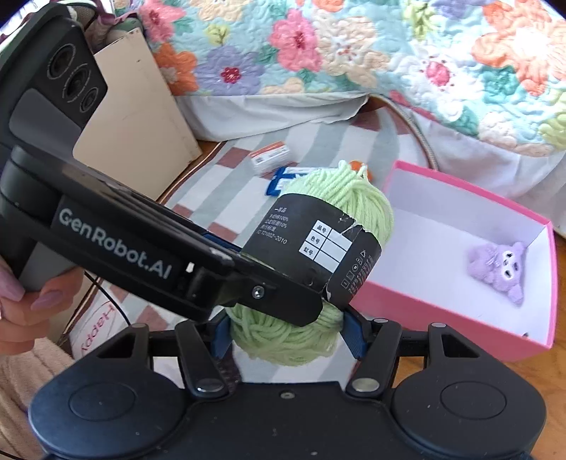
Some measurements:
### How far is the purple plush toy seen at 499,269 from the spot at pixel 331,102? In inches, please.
18

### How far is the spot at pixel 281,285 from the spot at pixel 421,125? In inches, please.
16

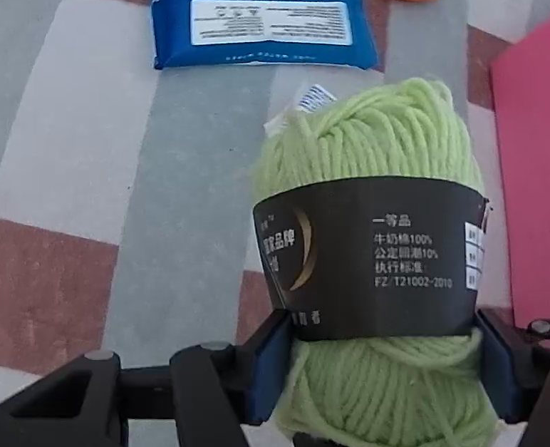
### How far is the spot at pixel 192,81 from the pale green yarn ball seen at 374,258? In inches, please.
7

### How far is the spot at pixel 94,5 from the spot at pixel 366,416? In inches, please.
10

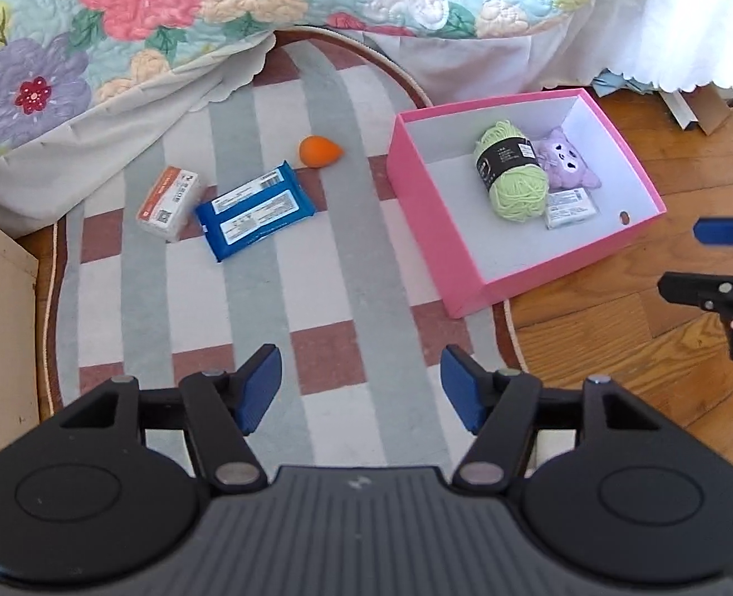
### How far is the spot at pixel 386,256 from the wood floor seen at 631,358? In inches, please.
13

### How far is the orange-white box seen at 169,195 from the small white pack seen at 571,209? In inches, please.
20

